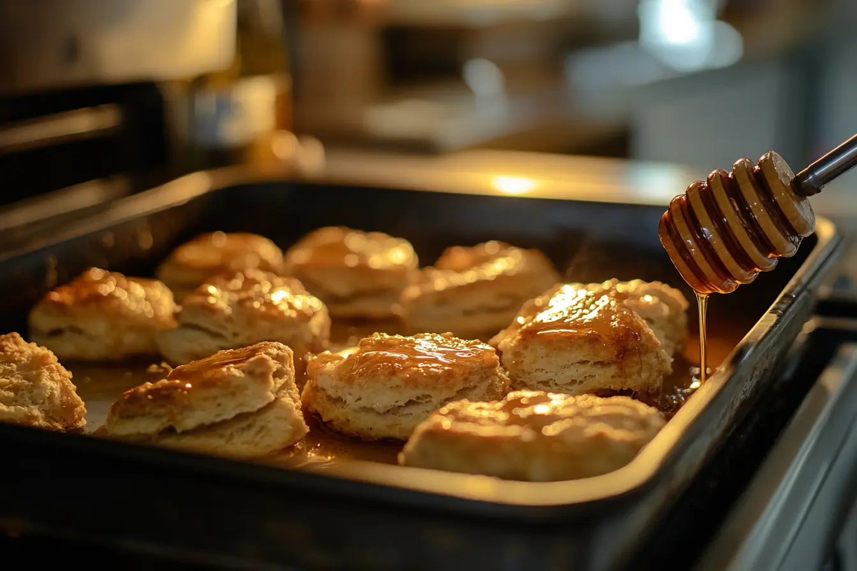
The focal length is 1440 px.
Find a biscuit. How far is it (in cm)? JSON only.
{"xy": [535, 436], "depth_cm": 38.5}
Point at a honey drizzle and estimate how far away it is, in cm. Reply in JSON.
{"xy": [703, 336], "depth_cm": 48.3}
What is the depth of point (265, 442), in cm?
44.8
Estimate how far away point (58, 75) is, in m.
0.602
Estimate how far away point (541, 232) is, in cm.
65.0
